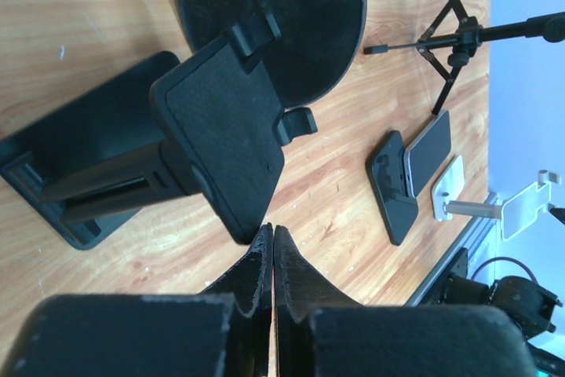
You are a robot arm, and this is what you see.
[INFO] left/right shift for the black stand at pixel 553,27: 25 cm to the right
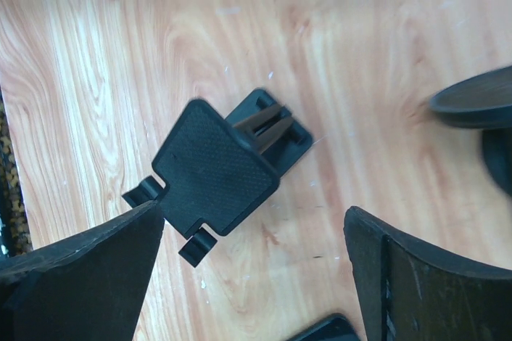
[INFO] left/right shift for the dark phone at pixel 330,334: 6 cm to the right
